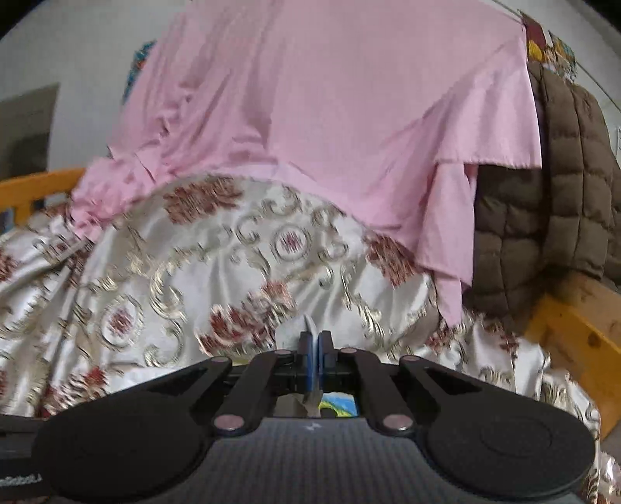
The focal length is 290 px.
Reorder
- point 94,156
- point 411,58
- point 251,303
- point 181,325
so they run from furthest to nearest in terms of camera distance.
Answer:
point 94,156 > point 411,58 > point 251,303 > point 181,325

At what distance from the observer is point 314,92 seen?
2.403 ft

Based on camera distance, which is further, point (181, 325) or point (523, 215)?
point (523, 215)

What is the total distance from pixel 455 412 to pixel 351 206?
735mm

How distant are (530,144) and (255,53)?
81.1 cm

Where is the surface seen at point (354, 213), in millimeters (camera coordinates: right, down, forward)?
(108, -151, 757)

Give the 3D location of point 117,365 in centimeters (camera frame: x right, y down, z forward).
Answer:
(-24.7, 12.1, 28.5)

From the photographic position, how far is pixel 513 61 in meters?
0.460

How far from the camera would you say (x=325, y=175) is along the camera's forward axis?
76.9cm

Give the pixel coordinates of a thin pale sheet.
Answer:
[309,324]

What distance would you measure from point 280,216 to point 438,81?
708 millimetres

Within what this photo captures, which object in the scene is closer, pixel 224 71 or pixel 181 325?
pixel 181 325

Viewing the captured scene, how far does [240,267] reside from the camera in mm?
427

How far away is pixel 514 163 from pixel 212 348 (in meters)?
0.662

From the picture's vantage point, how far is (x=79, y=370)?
0.250 metres

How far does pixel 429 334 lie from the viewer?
0.484 meters

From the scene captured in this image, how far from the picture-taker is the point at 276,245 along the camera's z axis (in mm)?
466

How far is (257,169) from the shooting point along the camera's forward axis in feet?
1.942
